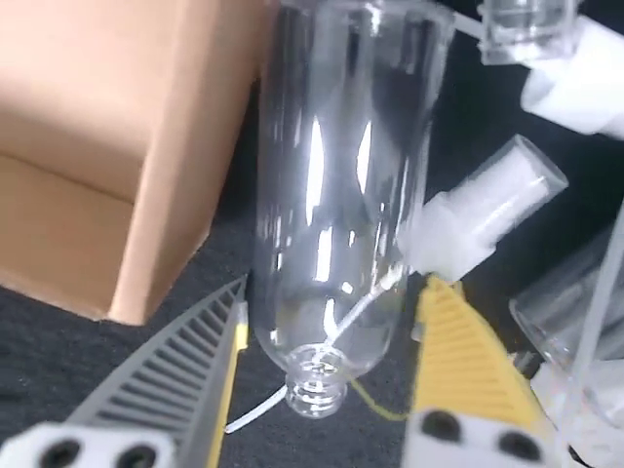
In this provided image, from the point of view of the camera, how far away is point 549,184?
0.388 ft

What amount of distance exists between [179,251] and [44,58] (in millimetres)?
86

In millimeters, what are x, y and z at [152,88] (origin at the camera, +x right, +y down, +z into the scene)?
(-48, -45, 143)

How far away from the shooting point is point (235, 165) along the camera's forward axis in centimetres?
14.8

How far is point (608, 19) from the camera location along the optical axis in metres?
0.118

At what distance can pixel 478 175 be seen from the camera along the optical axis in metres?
0.126

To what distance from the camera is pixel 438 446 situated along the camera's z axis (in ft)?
0.241

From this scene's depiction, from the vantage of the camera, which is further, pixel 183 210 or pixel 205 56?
pixel 183 210

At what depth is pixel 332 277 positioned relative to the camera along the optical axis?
11.2 cm

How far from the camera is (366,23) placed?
9.3cm

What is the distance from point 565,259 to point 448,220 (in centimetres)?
4.2

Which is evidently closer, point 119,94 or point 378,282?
point 378,282

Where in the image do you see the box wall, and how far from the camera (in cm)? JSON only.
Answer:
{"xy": [117, 156], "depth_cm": 15.2}

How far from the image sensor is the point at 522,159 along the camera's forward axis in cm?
11.7

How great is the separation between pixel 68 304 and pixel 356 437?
0.396 ft

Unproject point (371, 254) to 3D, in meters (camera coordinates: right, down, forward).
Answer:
(0.018, 0.007, 0.111)

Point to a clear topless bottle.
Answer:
[331,175]

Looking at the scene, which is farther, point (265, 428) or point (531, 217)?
point (265, 428)

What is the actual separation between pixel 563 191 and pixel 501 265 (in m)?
0.029
